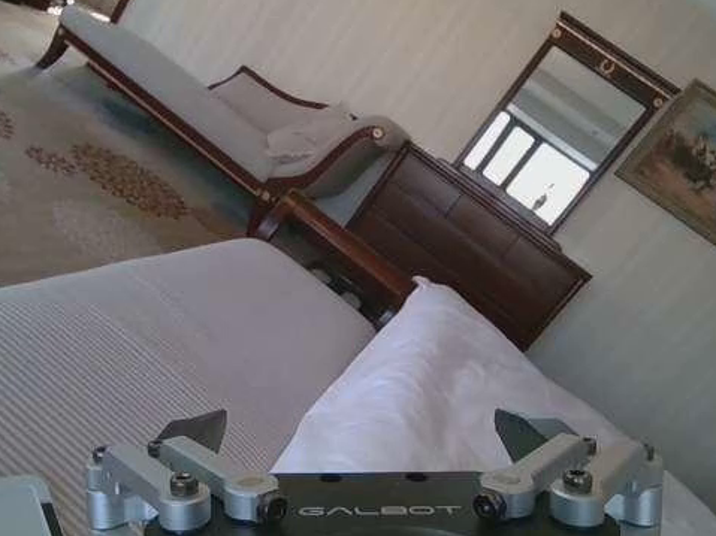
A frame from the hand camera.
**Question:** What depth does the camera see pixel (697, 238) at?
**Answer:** Somewhere near 3268 mm.

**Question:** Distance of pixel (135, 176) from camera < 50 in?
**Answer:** No.

